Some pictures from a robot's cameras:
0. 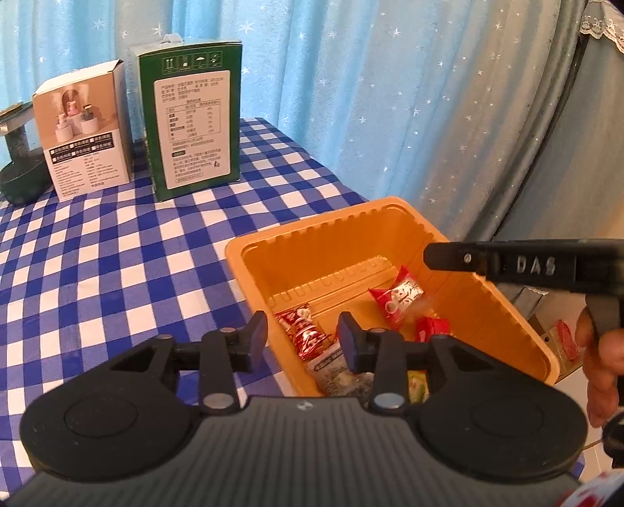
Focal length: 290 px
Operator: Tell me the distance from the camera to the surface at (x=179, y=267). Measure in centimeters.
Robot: 28.8
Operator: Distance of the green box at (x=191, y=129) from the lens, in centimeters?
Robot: 31.9
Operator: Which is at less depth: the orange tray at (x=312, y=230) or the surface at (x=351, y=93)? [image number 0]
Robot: orange tray at (x=312, y=230)
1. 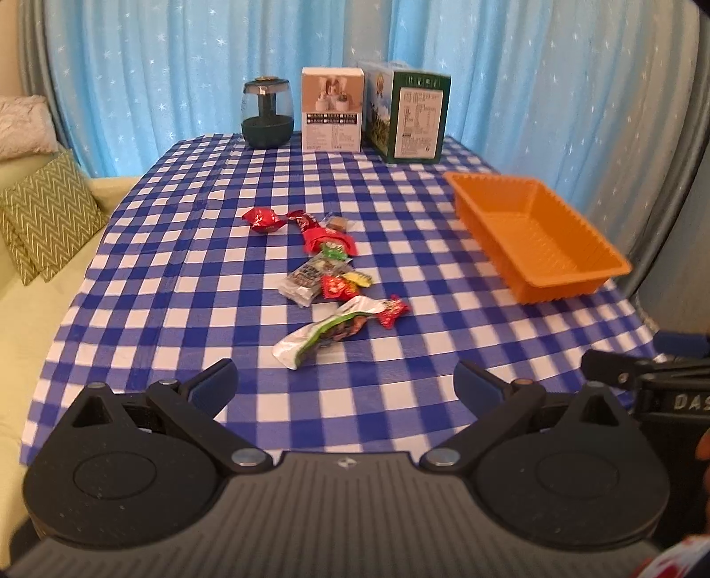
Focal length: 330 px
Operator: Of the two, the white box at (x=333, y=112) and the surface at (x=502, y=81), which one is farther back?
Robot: surface at (x=502, y=81)
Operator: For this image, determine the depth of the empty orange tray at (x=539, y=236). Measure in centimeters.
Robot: 49.3
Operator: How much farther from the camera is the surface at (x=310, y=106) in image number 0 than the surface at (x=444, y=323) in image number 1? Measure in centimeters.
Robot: 34.3
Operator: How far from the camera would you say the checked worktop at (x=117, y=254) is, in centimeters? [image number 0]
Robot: 28.4
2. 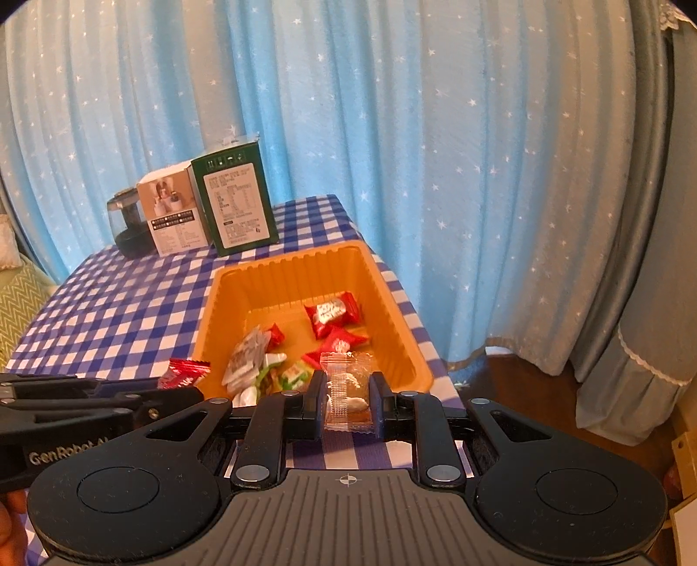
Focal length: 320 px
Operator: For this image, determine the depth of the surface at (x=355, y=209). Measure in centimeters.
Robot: 90.6
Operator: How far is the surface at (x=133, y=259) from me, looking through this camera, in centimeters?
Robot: 66.8
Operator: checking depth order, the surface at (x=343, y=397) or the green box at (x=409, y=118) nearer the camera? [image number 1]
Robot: surface at (x=343, y=397)
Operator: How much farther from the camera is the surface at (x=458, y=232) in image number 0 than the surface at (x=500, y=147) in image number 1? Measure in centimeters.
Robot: 16.9
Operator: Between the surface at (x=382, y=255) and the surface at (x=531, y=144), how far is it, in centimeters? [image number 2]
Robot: 57.0
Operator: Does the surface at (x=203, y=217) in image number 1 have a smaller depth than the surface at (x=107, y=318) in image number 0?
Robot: No.
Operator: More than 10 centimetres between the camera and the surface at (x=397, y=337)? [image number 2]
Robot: Yes.
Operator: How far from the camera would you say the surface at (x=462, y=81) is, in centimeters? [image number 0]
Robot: 70.4
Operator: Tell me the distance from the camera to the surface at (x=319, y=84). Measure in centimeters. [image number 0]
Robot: 63.6
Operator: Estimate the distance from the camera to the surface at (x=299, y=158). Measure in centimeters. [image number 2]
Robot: 77.8
